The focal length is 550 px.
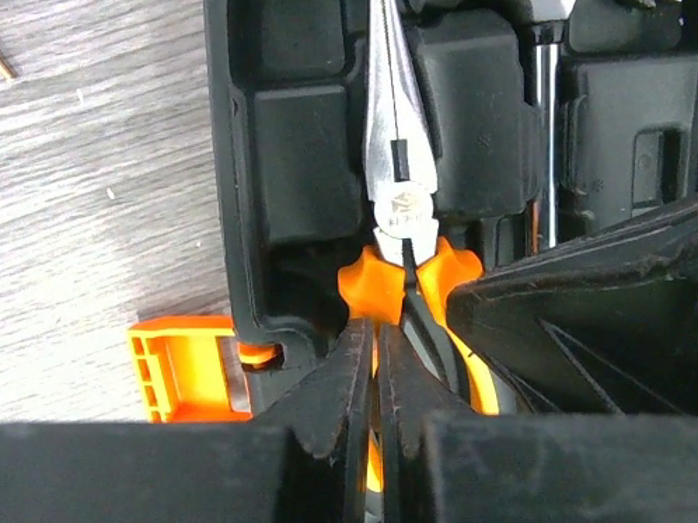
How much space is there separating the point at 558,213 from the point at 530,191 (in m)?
0.02

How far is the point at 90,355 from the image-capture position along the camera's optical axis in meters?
0.17

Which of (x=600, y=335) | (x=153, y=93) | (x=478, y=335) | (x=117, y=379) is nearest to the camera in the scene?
(x=600, y=335)

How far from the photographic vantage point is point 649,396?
0.301ft

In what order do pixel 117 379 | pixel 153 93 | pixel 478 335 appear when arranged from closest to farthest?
1. pixel 478 335
2. pixel 153 93
3. pixel 117 379

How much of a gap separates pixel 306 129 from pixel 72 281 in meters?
0.09

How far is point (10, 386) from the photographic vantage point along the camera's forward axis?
0.563ft

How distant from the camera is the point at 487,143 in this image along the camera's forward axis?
14.6cm

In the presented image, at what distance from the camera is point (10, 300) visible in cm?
16.4

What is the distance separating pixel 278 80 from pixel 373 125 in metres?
0.03

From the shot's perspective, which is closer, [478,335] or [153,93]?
[478,335]

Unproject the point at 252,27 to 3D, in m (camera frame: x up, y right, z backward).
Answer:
(0.060, -0.025, -0.144)

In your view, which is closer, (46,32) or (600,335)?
(600,335)

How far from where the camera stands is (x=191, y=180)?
16.2 cm

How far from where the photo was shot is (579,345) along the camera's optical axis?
10.4 cm

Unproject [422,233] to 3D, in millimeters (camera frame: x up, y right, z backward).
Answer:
(7, 19, -143)

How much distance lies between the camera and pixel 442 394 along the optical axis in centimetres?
9.2

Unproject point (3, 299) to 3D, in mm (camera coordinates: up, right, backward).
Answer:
(-11, -100, -164)

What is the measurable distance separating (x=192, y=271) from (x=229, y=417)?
0.05 m

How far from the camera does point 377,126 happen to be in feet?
0.45

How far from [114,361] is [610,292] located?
14.6cm

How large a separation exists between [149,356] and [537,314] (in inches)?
4.46

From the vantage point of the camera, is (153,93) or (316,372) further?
(153,93)
